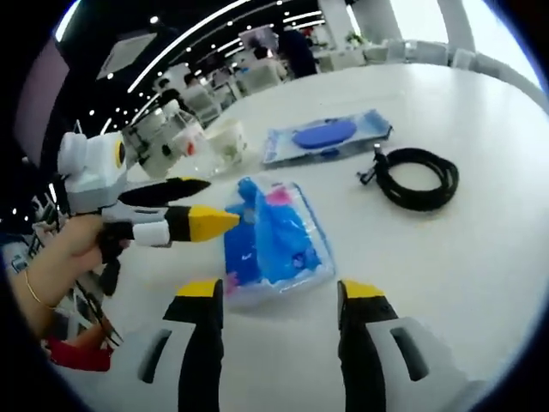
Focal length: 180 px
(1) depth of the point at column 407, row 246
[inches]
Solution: approx. 5.0 in
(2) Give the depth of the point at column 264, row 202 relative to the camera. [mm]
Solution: approx. 183 mm
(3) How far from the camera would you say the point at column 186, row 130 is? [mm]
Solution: approx. 284 mm
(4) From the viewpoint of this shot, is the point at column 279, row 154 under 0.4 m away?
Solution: yes
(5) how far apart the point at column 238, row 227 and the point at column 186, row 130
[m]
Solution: approx. 0.220 m
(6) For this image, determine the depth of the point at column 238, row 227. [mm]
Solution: approx. 198 mm
